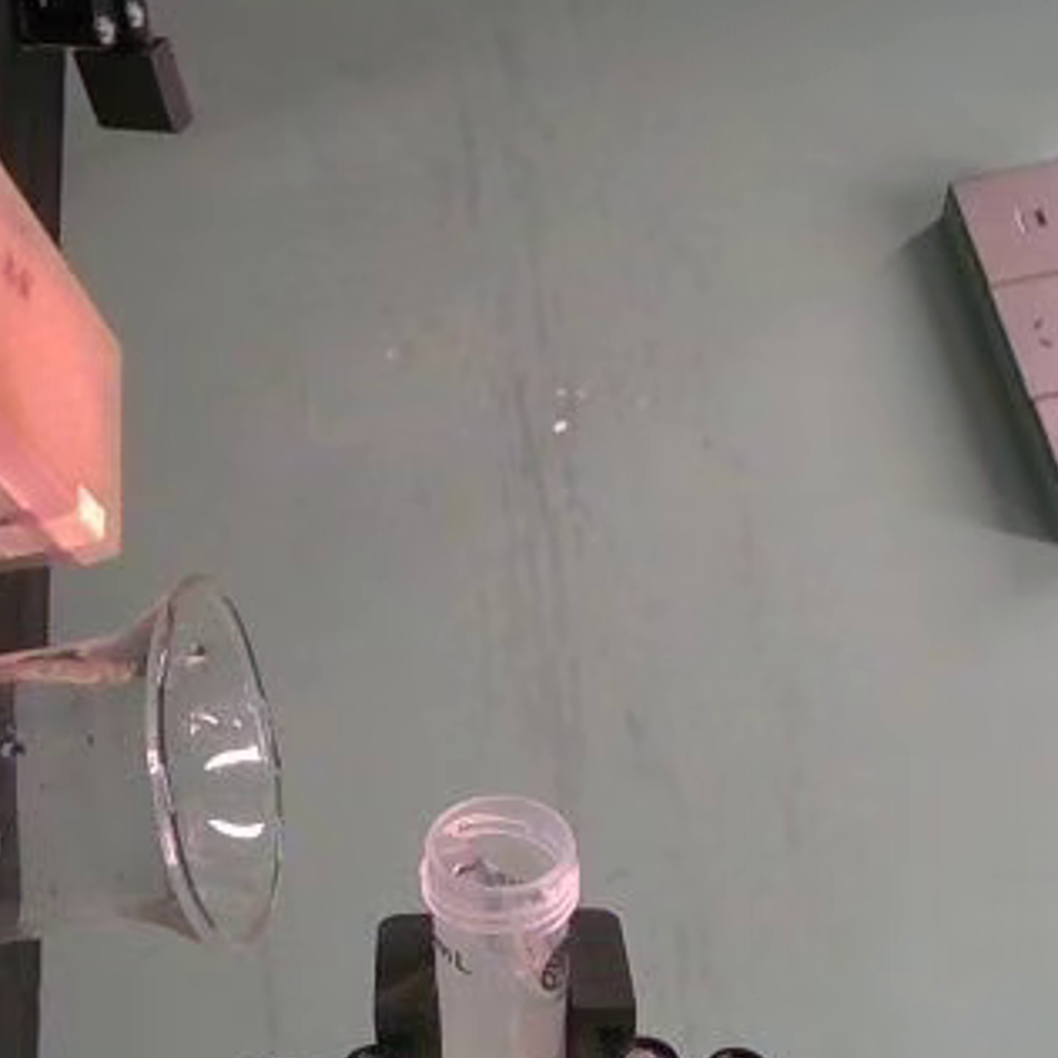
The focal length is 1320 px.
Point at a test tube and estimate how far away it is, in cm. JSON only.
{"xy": [517, 922], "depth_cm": 14.5}
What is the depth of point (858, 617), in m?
0.794
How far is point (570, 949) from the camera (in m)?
0.147
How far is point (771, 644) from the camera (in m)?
0.795
